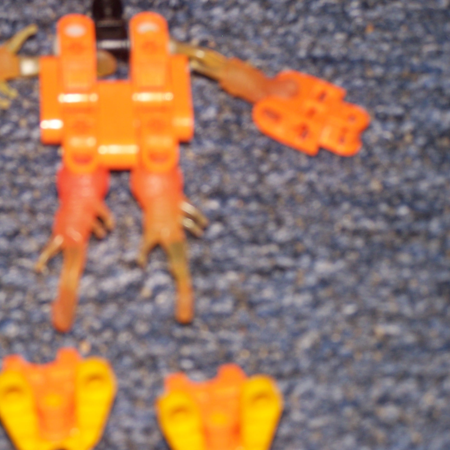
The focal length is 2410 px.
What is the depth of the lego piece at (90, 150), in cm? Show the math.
Opposite edges: (68, 13), (68, 330)
Real size ≈ 6.9 cm
Apparent size = 330 - 13 = 317 px
Distance = focal length · real size / apparent size = 2410 · 6.9 / 317 = 52.5 cm
